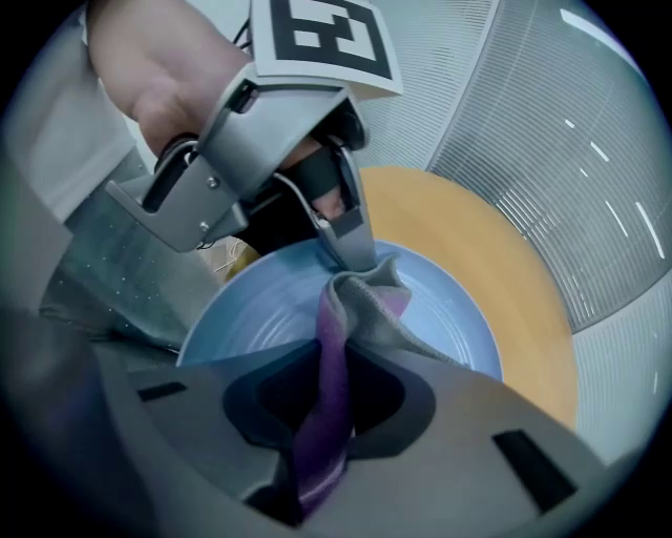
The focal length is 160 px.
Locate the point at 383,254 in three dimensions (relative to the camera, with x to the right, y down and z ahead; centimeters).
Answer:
(4.3, -0.9, 13.6)

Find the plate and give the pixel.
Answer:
[263,310]

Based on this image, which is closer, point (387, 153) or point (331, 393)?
point (331, 393)

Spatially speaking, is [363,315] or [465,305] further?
[465,305]

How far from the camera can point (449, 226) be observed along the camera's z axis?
0.244m

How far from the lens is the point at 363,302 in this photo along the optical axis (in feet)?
0.346

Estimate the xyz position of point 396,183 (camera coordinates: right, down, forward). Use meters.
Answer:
(0.129, -0.170, 0.296)

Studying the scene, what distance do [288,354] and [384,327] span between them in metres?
0.063

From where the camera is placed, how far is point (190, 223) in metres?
0.063

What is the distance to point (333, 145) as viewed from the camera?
0.067 metres

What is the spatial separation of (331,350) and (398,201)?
259mm

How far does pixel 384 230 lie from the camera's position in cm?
20.7

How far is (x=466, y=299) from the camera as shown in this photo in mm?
128

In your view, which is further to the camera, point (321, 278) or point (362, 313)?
point (321, 278)

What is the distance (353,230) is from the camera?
93mm

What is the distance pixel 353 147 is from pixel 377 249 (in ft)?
0.285

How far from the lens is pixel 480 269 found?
199 millimetres
